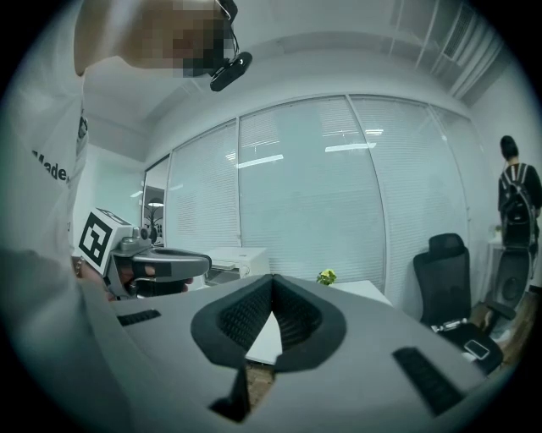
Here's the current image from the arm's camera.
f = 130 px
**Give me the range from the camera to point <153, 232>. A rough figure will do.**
About 174 cm.

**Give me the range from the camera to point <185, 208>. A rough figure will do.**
About 120 cm.

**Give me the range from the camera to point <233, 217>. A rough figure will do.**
About 102 cm.

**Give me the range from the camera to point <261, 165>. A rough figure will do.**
About 99 cm.

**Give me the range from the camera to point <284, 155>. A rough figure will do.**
About 94 cm.

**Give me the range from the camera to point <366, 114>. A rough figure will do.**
About 77 cm.

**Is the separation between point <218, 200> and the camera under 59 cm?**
no

